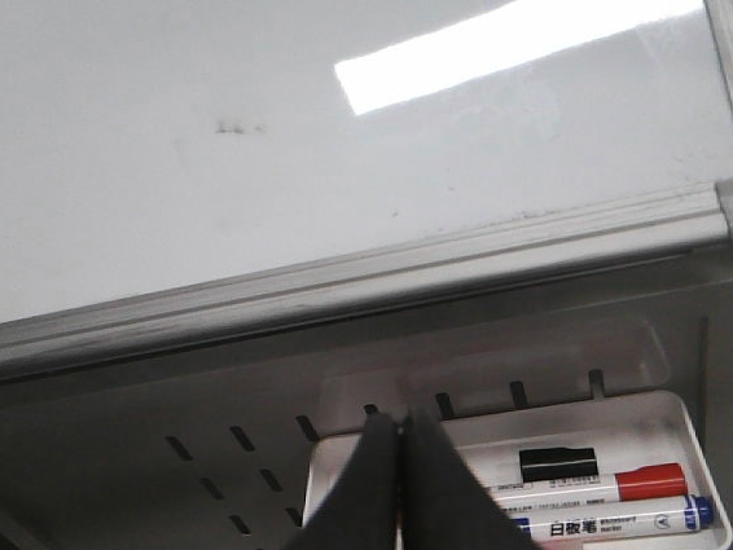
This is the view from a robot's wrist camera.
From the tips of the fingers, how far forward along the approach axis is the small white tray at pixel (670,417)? 181mm
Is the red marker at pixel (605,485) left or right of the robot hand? right
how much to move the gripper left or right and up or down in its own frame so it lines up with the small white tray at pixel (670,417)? 138mm right and 106mm down
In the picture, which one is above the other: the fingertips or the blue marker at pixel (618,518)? the fingertips
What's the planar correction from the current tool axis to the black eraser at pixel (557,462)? 82mm right and 130mm down
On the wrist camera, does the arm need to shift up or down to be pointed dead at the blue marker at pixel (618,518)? down
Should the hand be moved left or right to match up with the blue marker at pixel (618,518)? right
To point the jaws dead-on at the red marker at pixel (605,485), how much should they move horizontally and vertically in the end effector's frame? 101mm right and 130mm down
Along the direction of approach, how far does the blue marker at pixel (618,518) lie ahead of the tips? 142mm
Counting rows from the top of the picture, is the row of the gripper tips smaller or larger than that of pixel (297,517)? smaller
